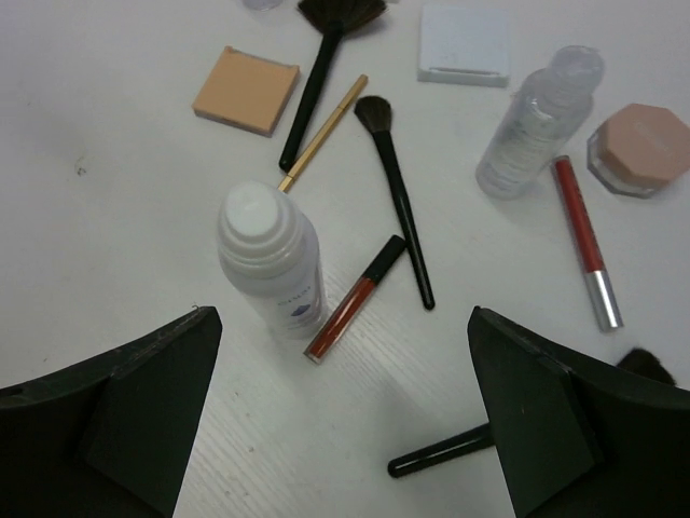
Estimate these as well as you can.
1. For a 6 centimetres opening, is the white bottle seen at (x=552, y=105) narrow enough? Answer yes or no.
yes
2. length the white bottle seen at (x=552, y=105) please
11.6 centimetres
